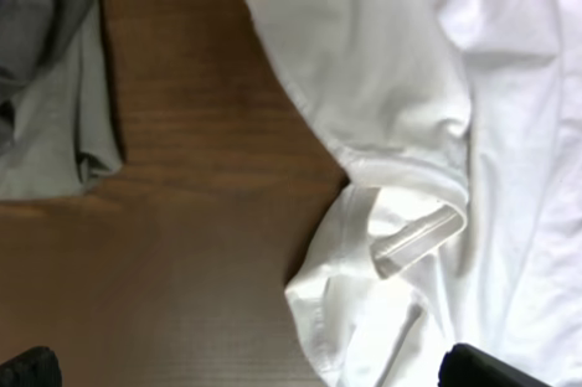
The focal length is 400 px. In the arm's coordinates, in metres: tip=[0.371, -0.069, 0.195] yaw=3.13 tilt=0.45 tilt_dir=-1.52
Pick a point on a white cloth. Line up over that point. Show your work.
White cloth: pixel (467, 98)
Spot straight below the gripper: (257, 267)
Gap right in the picture: about 0.134 m
Gap up in the picture: about 0.115 m
Picture right, in the arm's axes = (cos(yaw), sin(yaw)) = (cos(3.13), sin(3.13)) = (-1.000, 0.012)
Picture up, in the arm's axes = (-sin(yaw), cos(yaw)) = (-0.012, -1.000)
Move = gap right * picture right + gap up * picture up = 0.134 * (-1.000, 0.012) + 0.115 * (-0.012, -1.000) = (-0.135, -0.113) m
New position = tip + move = (0.371, -0.069) + (-0.135, -0.113) = (0.236, -0.182) m
Distance to move = sqrt((-0.135)^2 + (-0.113)^2) = 0.176 m
Lined up already (within 0.02 m)? 0.176 >= 0.02, so no
